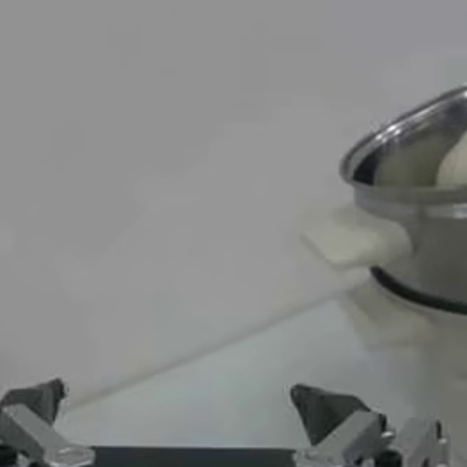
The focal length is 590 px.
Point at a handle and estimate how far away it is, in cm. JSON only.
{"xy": [357, 238], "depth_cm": 36.2}
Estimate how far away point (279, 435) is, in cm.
53.2
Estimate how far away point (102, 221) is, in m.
0.689
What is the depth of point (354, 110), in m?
0.664
